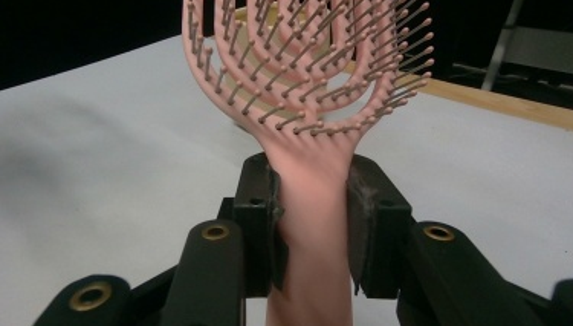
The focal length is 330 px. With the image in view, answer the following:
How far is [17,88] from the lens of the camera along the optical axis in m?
0.442

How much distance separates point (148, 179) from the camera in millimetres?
281

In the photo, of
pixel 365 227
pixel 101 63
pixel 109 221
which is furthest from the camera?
pixel 101 63

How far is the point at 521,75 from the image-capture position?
1623 millimetres

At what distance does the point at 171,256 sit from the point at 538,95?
2.019 meters

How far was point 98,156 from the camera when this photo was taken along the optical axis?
309 millimetres

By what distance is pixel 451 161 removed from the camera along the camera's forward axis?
29.5 centimetres

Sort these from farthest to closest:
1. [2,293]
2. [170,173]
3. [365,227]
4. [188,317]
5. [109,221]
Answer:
[170,173], [109,221], [2,293], [365,227], [188,317]

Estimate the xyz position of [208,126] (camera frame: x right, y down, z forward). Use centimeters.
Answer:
(-8.3, -3.9, 35.0)

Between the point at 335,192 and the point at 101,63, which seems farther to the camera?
the point at 101,63

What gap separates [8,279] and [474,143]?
38.3 cm

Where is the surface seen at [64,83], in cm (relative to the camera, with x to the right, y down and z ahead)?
(-31.1, -11.2, 45.3)

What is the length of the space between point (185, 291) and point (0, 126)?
439 millimetres

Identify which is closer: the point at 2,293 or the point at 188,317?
the point at 188,317

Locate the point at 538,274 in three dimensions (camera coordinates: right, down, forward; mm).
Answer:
(152, 67, 204)

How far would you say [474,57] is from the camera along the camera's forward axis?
1597 mm

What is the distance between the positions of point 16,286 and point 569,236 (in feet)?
1.178

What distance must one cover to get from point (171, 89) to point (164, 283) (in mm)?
399

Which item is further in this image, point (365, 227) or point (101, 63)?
point (101, 63)

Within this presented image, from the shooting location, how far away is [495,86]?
1585 mm

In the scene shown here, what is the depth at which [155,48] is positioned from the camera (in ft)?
1.842

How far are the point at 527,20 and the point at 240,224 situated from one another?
1.775m

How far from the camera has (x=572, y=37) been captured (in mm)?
1307
